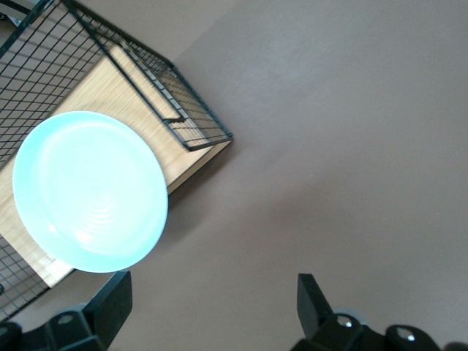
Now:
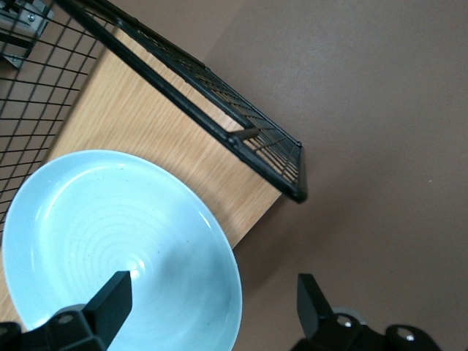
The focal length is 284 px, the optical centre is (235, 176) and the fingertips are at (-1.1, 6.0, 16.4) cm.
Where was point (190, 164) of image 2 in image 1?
[149, 131]
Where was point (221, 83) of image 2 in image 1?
[182, 81]
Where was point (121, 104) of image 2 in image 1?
[112, 87]
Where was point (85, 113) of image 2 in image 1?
[86, 87]
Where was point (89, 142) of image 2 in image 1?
[86, 106]
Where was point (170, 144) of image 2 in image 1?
[139, 117]
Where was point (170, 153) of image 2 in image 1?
[138, 122]
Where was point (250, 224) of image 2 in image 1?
[179, 172]
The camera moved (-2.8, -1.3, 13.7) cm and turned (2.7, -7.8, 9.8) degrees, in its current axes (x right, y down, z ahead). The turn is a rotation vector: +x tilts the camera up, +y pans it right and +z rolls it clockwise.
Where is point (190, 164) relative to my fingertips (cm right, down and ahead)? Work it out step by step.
Same point in image 1: (149, 131)
Lens distortion: small
Corrected for the turn = (149, 131) rotated by (-2.7, 7.8, -9.8) degrees = (185, 157)
Parallax in y = 157 - 164 = -7 px, too small to triangulate
Depth ≈ 18.9 cm
Right of the camera = (x - centre x) × depth / focal length = (190 - 235) × 18.9 / 284 = -3.0 cm
Down from the camera = (y - centre y) × depth / focal length = (164 - 176) × 18.9 / 284 = -0.8 cm
From the fingertips = (right, down, depth) - fingertips = (-3.0, -0.8, 18.9) - (-1.1, 6.0, 16.4) = (-1.9, -6.8, 2.5) cm
Would the fingertips close on that exact spot? no
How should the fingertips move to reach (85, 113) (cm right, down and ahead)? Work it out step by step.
Same point in image 1: (86, 87)
Lens distortion: small
Corrected for the turn = (86, 87) rotated by (-2.7, 7.8, -9.8) degrees = (123, 128)
Parallax in x = 123 - 85 = 38 px
Pixels from centre = 123 - 235 = -112 px
Depth = (focal length × move right - pixels from centre × move ahead) / parallax = (284 × (-2.8) - (-112) × 13.7) / 38 = (-795.2 - (-1534.4)) / 38 = 739.2 / 38 = 19.5 cm
Right of the camera = (x - centre x) × depth / focal length = (85 - 235) × 19.5 / 284 = -10.3 cm
Down from the camera = (y - centre y) × depth / focal length = (113 - 176) × 19.5 / 284 = -4.3 cm
From the fingertips = (right, down, depth) - fingertips = (-10.3, -4.3, 19.5) - (-1.1, 6.0, 16.4) = (-9.2, -10.3, 3.1) cm
Would the fingertips close on that exact spot? no
